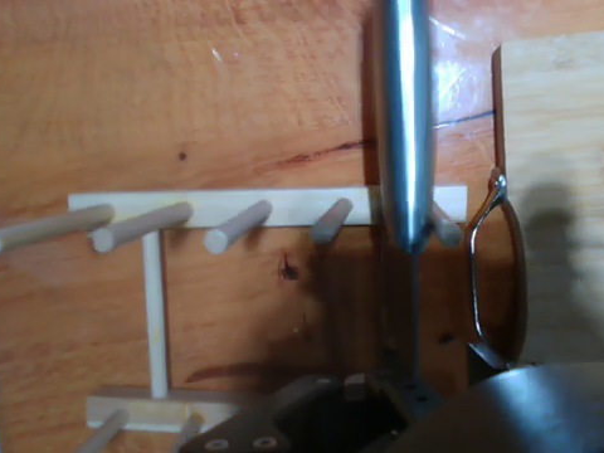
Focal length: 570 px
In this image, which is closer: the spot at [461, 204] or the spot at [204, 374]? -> The spot at [461, 204].
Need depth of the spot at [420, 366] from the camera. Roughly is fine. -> 12 inches.
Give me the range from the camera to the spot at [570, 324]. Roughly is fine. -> 11 inches.
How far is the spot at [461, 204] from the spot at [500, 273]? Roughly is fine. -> 2 inches.
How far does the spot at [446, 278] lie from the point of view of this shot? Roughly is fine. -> 12 inches.
